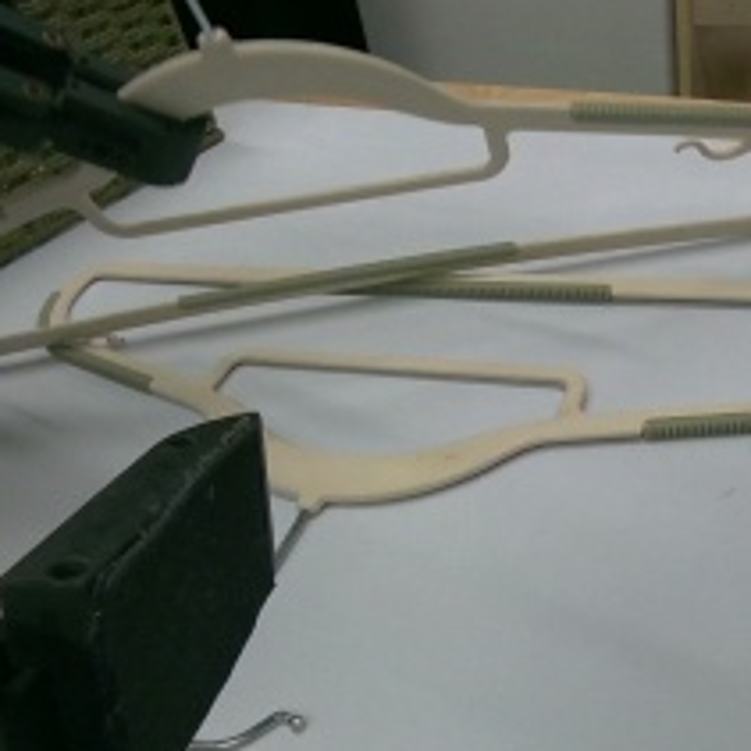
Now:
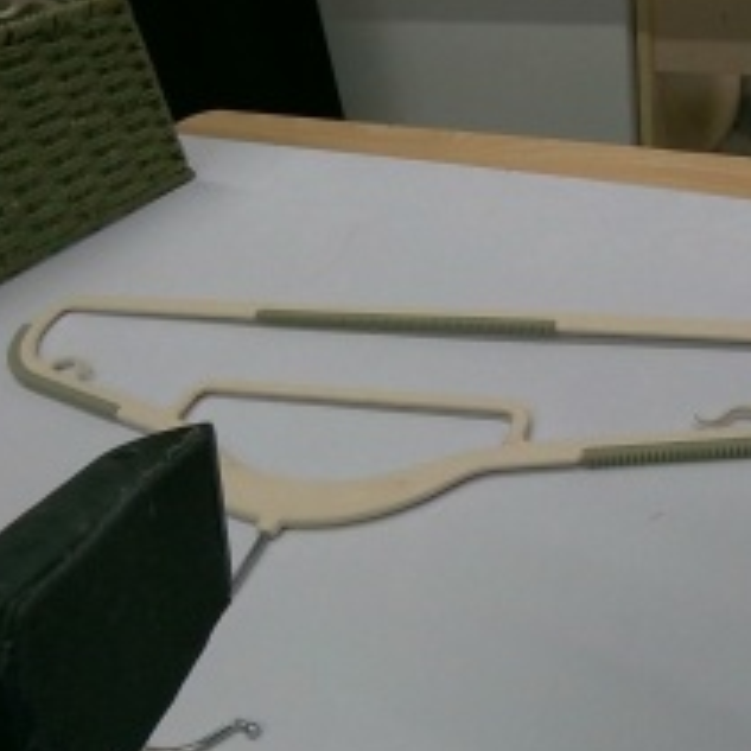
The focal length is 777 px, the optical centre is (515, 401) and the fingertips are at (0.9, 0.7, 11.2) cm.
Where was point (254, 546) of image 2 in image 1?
[295, 524]
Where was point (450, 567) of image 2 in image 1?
[504, 548]
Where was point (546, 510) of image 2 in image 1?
[606, 486]
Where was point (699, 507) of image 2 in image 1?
out of view
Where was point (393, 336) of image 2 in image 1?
[436, 301]
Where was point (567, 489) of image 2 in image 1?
[627, 462]
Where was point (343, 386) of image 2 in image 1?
[384, 354]
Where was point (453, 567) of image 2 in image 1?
[507, 548]
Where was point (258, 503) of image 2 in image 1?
[299, 480]
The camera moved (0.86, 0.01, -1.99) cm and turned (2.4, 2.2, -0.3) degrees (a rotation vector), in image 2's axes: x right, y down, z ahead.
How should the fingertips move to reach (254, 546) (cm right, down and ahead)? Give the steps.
In image 1: (295, 524)
Lens distortion: small
With the camera's turn undone = (295, 524) rotated by (-2.4, -2.2, 0.3) degrees = (260, 558)
Disparity in y = 558 - 546 = 12 px
Pixels from centre = 558 - 401 = 157 px
Depth = (focal length · move down - pixels from centre · move ahead) / disparity = (777 · 0.01 - 157 · (-1.99)) / 12 = (7.77 - (-312.43)) / 12 = 320.2 / 12 = 26.7 cm
Right of the camera = (x - centre x) · depth / focal length = (254 - 515) · 26.7 / 777 = -9.0 cm
Down from the camera = (y - centre y) · depth / focal length = (546 - 401) · 26.7 / 777 = 5.0 cm
Offset = (right, down, depth) - fingertips = (-9.0, 5.0, 26.7) - (0.9, 0.7, 11.2) = (-9.9, 4.3, 15.5) cm
Would closing now pinch that exact spot? no
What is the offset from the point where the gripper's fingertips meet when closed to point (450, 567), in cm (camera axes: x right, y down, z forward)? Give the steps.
In image 1: (504, 548)
Lens distortion: small
With the camera's turn undone = (504, 548) rotated by (-2.4, -2.2, 0.3) degrees = (473, 582)
Disparity in x = 473 - 450 = 23 px
Pixels from centre = 473 - 515 = -42 px
Depth = (focal length · move right - pixels from centre · move ahead) / disparity = (777 · 0.86 - (-42) · (-1.99)) / 23 = (668.22 - 83.58) / 23 = 584.64 / 23 = 25.4 cm
Right of the camera = (x - centre x) · depth / focal length = (450 - 515) · 25.4 / 777 = -2.1 cm
Down from the camera = (y - centre y) · depth / focal length = (567 - 401) · 25.4 / 777 = 5.4 cm
Offset = (right, down, depth) - fingertips = (-2.1, 5.4, 25.4) - (0.9, 0.7, 11.2) = (-3.0, 4.7, 14.2) cm
Would closing now pinch that exact spot? no
